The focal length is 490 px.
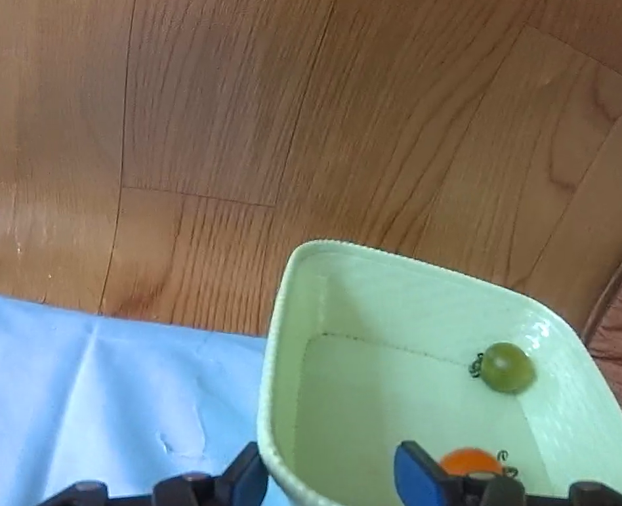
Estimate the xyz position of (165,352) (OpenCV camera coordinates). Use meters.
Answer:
(-0.071, 0.047, 0.227)

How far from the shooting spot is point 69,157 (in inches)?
9.62

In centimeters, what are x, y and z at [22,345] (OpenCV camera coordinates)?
(-14.1, 3.9, 20.5)

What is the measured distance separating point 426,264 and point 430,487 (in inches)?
7.16

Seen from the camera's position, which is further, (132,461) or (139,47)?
(139,47)

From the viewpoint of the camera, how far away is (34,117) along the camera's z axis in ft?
0.748

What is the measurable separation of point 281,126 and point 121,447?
170 mm

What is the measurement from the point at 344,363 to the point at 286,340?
65 mm

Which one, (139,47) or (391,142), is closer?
(139,47)

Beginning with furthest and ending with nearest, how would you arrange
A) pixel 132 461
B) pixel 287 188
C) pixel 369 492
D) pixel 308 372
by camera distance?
pixel 287 188
pixel 308 372
pixel 369 492
pixel 132 461

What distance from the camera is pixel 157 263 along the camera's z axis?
0.269 metres

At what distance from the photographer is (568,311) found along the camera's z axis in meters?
0.329

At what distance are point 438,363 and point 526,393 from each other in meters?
0.058

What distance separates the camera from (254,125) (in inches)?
9.64

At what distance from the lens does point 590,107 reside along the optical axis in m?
0.238

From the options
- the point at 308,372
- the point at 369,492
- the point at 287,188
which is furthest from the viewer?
the point at 287,188

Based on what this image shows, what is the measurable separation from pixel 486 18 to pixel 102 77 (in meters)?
0.187

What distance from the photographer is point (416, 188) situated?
0.273 meters

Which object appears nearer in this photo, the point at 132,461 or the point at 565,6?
the point at 132,461

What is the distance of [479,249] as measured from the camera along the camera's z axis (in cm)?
29.9

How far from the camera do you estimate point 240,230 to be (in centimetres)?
27.9

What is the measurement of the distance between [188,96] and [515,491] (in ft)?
0.720

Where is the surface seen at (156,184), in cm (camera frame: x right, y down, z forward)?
(-8.5, -4.0, 26.1)
